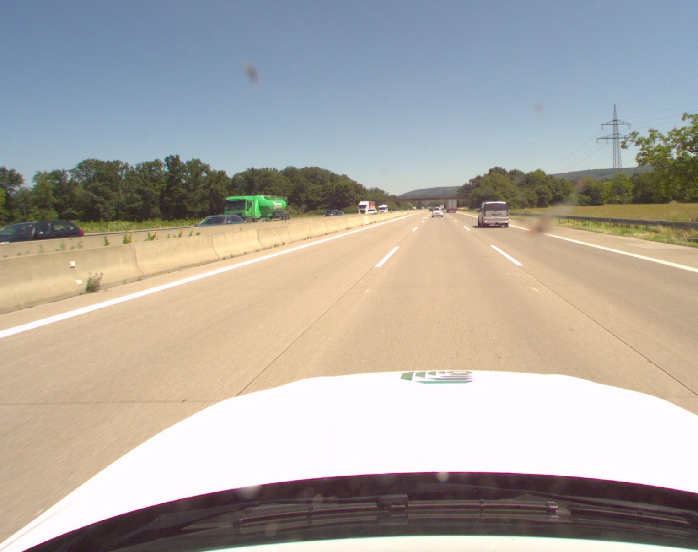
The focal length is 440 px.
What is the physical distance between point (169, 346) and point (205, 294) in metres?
3.36

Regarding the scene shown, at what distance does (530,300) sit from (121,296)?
7316mm

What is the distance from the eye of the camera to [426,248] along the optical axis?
54.2ft

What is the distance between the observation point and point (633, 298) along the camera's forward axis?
6.56 metres

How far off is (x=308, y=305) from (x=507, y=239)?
14367 millimetres

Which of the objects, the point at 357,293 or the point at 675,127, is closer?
the point at 357,293

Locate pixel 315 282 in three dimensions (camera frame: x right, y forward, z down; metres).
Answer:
(-0.62, 9.81, 0.09)

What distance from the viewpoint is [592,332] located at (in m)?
5.00

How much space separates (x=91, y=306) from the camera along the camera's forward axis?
27.5 feet

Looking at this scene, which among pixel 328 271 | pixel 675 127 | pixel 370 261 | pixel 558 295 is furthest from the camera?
pixel 675 127

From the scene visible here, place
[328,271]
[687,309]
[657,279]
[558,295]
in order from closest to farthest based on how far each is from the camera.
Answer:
[687,309] → [558,295] → [657,279] → [328,271]

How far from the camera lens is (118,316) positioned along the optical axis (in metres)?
7.50

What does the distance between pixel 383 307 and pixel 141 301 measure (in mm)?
4329

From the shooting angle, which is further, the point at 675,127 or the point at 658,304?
the point at 675,127

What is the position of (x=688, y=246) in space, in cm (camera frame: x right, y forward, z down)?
(1191, 1378, -85)

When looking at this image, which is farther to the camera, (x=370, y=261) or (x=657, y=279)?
(x=370, y=261)

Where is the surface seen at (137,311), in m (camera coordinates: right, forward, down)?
(-3.17, 7.78, 0.48)

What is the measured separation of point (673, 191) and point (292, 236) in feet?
96.6

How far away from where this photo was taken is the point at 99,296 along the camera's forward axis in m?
9.43

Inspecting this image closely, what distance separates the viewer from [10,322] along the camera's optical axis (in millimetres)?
7599

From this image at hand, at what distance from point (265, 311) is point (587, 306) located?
15.9 feet

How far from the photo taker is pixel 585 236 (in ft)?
66.4

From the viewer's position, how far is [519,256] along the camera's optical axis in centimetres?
1288
